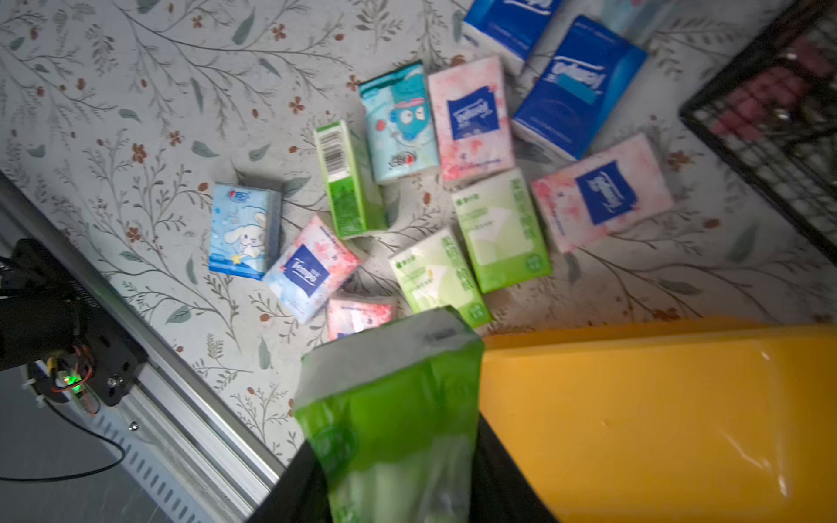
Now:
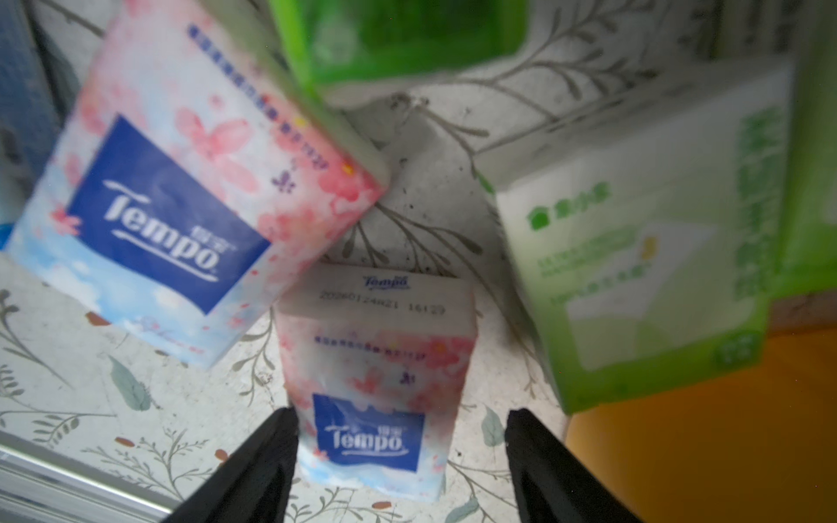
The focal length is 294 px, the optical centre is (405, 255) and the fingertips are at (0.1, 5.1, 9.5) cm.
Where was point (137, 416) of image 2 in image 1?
[261, 373]
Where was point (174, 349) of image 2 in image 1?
[296, 312]
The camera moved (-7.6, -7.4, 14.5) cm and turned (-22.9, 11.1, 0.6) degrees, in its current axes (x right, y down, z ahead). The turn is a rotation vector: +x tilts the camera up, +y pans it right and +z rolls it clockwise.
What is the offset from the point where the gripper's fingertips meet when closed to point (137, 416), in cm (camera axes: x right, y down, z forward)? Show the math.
Match in image 1: (261, 373)
Lens distortion: small
Without the rotation = (261, 373) rotated by (22.9, -11.1, -0.6) degrees = (198, 257)
Shift in y = 257 − 416 = -159 px
Pixels from centre = 257 − 255 = 2 px
Depth = (focal length × move down − pixels from centre × move ahead) ÷ shift = (294 × (-7.4) − 2 × 14.5) ÷ (-159) = (-2175.6 − 29) ÷ (-159) = -2204.6 ÷ (-159) = 13.9 cm
Right of the camera ≈ -12.7 cm
Down from the camera ≈ 7.1 cm
From the fingertips = (right, down, depth) − fingertips = (-12.7, 7.1, 13.9) − (0.1, 5.1, 9.5) = (-12.8, 2.0, 4.4) cm
Between the fingers? no
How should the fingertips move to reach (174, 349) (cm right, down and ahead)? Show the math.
Match in image 1: (296, 312)
Lens distortion: small
Without the rotation = (296, 312) rotated by (22.9, -11.1, -0.6) degrees = (224, 194)
Shift in y = 194 − 349 = -155 px
Pixels from centre = 194 − 255 = -61 px
Depth = (focal length × move down − pixels from centre × move ahead) ÷ shift = (294 × (-7.4) − (-61) × 14.5) ÷ (-155) = (-2175.6 − (-884.5)) ÷ (-155) = -1291.1 ÷ (-155) = 8.3 cm
Right of the camera ≈ -6.5 cm
Down from the camera ≈ 2.5 cm
From the fingertips = (right, down, depth) − fingertips = (-6.5, 2.5, 8.3) − (0.1, 5.1, 9.5) = (-6.6, -2.6, -1.2) cm
Between the fingers? no
